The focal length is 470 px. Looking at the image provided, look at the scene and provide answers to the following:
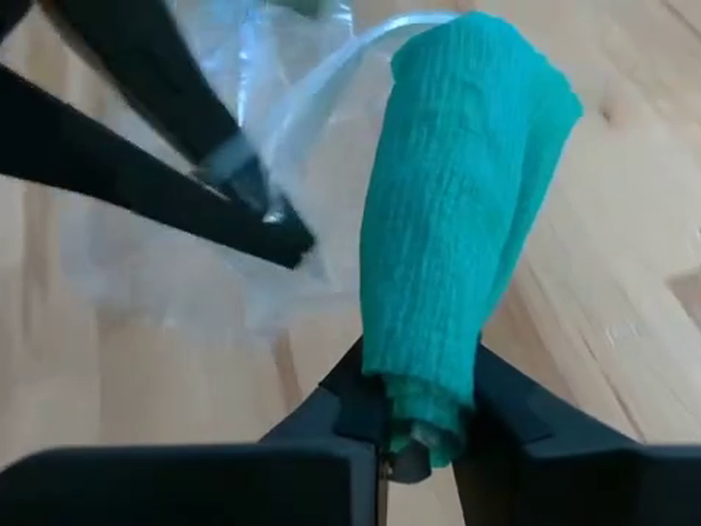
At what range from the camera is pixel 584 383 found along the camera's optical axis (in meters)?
0.187

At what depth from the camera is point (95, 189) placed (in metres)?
0.082

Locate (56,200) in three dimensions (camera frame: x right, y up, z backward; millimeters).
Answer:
(-181, 38, -297)

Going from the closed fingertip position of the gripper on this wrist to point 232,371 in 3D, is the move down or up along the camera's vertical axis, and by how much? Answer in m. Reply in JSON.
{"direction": "down", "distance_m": 0.032}

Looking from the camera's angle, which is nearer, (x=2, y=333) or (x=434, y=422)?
(x=434, y=422)

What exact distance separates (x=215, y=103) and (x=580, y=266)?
0.176m

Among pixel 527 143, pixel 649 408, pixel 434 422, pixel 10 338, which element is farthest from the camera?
pixel 10 338

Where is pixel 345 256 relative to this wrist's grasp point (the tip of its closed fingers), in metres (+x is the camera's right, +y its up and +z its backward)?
(-0.018, 0.022, -0.127)

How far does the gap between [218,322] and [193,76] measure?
0.551 feet

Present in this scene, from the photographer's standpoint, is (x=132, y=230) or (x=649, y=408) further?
(x=132, y=230)

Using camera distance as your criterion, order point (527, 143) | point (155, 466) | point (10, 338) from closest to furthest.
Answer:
1. point (155, 466)
2. point (527, 143)
3. point (10, 338)

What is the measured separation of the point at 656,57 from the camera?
24.0 cm

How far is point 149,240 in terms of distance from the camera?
0.879 ft

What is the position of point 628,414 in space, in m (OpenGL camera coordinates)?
(0.109, -0.059, -0.178)

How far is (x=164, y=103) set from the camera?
8.5 cm

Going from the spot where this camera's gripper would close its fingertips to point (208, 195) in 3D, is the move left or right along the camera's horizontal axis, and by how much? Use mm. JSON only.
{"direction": "left", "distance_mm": 42}

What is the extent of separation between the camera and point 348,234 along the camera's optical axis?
240mm

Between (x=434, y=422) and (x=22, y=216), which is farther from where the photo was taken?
(x=22, y=216)

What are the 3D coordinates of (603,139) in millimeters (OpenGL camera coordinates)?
(126, 61, -228)

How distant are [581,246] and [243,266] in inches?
6.47

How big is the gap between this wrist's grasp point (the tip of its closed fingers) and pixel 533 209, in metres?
0.043

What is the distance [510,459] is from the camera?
61 mm

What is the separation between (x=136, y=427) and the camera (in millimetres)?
224

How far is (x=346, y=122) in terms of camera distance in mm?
270

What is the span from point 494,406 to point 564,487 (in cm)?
2.1

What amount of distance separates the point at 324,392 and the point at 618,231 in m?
0.187

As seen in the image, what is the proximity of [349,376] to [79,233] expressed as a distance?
0.260 meters
